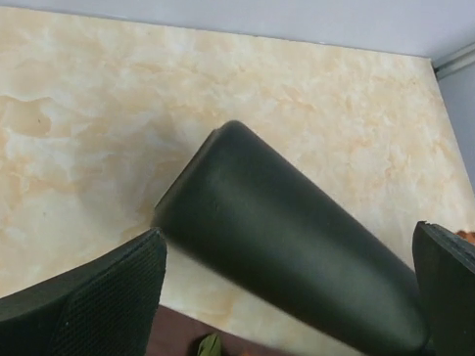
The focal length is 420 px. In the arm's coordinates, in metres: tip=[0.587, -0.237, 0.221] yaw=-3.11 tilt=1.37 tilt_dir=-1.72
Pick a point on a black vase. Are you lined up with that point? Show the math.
Black vase: at (249, 216)
Where the gripper would land if lowered vertically: (104, 299)
Error right in the picture ≈ 0.043 m
Error up in the picture ≈ 0.042 m
Picture right, in the arm's axes = (cos(yaw), sin(yaw)) = (cos(-3.11), sin(-3.11)) = (-1.000, -0.032)
Picture up, in the arm's axes = (-sin(yaw), cos(yaw)) = (0.032, -1.000)
Move = error right × picture right + error up × picture up = 0.043 × (-1.000, -0.032) + 0.042 × (0.032, -1.000) = (-0.042, -0.043) m
Goal = tip + move = (0.587, -0.237) + (-0.042, -0.043) = (0.545, -0.280) m
Length of the move = √((-0.042)² + (-0.043)²) = 0.060 m
Lined up (within 0.02 m)? 0.060 ≥ 0.02, so no
